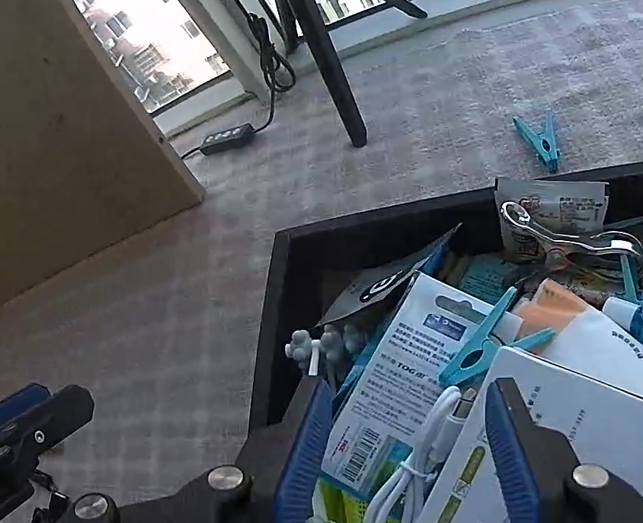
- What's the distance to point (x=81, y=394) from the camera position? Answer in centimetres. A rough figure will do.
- I'd estimate 19cm.
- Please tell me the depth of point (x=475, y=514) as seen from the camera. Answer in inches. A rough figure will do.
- Depth: 6in.
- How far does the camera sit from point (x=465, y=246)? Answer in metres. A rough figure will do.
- Estimated at 0.27m.
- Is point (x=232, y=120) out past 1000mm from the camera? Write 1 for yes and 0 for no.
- 0
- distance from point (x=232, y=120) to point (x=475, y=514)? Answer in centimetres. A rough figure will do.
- They're about 45cm apart.
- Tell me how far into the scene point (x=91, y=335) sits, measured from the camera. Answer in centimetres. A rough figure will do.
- Roughly 45cm from the viewpoint.
